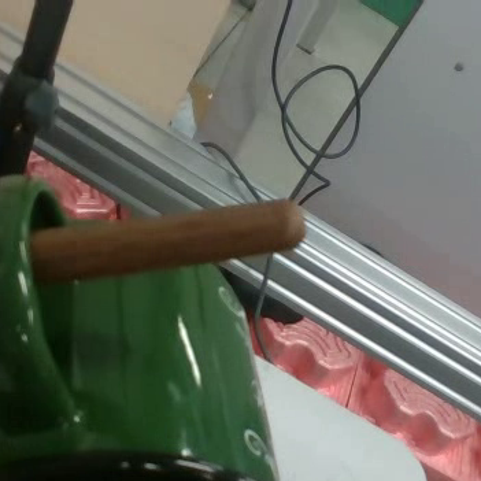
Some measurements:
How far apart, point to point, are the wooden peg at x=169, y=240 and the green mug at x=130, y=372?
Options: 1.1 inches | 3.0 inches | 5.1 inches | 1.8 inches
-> 1.1 inches
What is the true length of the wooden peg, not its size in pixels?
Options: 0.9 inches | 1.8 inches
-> 1.8 inches
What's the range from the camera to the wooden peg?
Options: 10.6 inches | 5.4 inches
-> 5.4 inches
